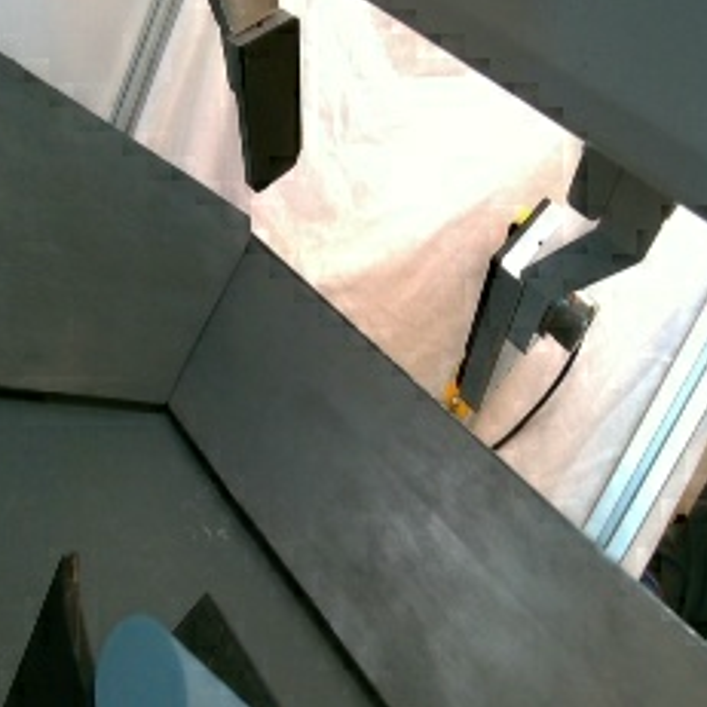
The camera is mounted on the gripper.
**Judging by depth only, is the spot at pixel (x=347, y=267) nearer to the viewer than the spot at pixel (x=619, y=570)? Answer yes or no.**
no

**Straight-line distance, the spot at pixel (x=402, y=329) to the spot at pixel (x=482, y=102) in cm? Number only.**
24.4

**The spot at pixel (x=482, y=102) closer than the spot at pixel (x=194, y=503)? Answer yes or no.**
no

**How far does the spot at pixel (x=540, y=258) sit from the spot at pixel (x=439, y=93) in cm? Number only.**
61.3

